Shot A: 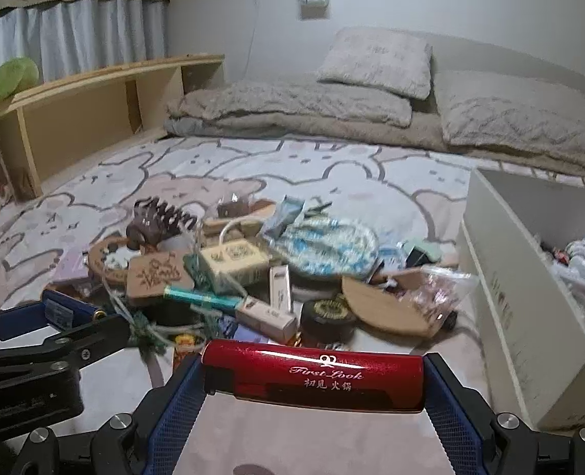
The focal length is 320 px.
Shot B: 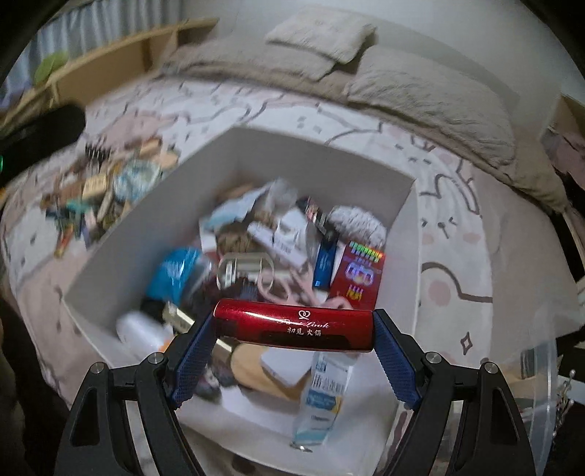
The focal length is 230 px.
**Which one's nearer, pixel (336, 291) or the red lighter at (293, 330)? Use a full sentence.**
Measured from the camera, the closer of pixel (336, 291) and the red lighter at (293, 330) is the red lighter at (293, 330).

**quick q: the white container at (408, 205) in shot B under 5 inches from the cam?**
No

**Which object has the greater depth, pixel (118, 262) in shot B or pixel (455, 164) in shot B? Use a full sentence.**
Of pixel (118, 262) in shot B and pixel (455, 164) in shot B, the one sitting further away is pixel (455, 164) in shot B.

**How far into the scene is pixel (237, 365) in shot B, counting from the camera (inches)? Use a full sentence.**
The distance from the camera to pixel (237, 365) in shot B is 6.9 inches.

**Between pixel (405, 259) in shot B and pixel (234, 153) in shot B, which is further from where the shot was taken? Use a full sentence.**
In terms of distance to the camera, between pixel (234, 153) in shot B and pixel (405, 259) in shot B the larger belongs to pixel (234, 153) in shot B.

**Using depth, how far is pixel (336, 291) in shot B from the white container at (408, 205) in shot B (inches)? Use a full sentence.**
The Euclidean distance from pixel (336, 291) in shot B to the white container at (408, 205) in shot B measures 5.4 inches.

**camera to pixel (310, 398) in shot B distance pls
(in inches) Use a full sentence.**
The z-distance from the camera to pixel (310, 398) in shot B is 6.5 inches.

